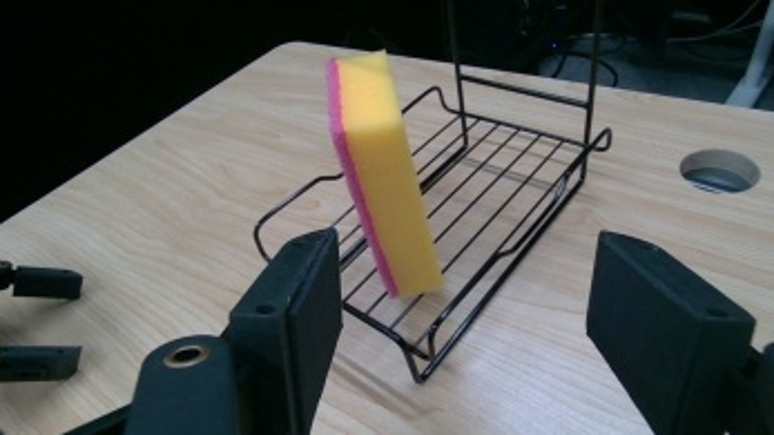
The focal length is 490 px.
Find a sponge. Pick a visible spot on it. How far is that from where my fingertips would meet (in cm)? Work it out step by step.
Where the fingertips would meet: at (463, 277), depth: about 11.2 cm
Sponge: at (369, 130), depth: about 19.0 cm
Ahead = object depth - fingertip depth = 19.0 - 11.2 = 7.8 cm
Right of the fingertips: about -3.1 cm
Down from the fingertips: about -5.3 cm
Total distance = sqrt(ahead^2 + right^2 + down^2) = sqrt(7.8^2 + (-3.1)^2 + (-5.3)^2) = 9.9 cm
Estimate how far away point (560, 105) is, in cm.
43.0
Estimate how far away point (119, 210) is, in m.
0.444
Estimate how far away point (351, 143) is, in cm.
19.2
